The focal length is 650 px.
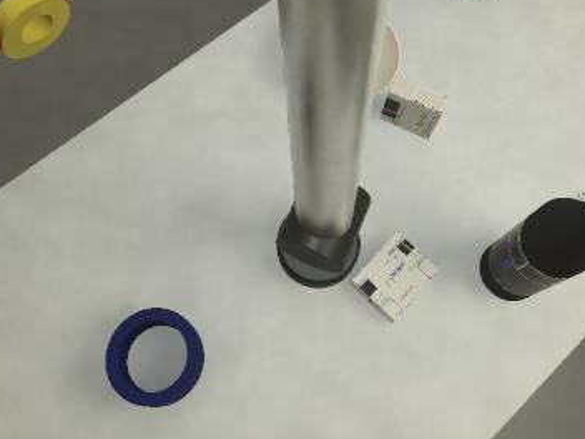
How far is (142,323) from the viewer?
761 mm

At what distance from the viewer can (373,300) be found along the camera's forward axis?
797 millimetres

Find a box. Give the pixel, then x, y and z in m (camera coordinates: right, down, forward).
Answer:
[412, 107], at (0.156, -0.145, 0.819)

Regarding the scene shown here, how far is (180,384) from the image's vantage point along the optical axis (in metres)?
0.745

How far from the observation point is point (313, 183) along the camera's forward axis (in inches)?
20.74

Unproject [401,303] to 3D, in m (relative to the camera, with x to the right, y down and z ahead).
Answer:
(0.132, 0.098, 0.796)

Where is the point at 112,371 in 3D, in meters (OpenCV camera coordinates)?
(-0.197, 0.164, 0.747)

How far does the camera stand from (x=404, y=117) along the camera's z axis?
0.853 metres

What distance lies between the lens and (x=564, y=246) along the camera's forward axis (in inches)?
24.74

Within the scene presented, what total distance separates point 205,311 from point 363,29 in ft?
1.828

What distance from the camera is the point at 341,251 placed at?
0.686 metres

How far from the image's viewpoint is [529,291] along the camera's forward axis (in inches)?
29.96

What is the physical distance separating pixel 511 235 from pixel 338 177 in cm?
30.8
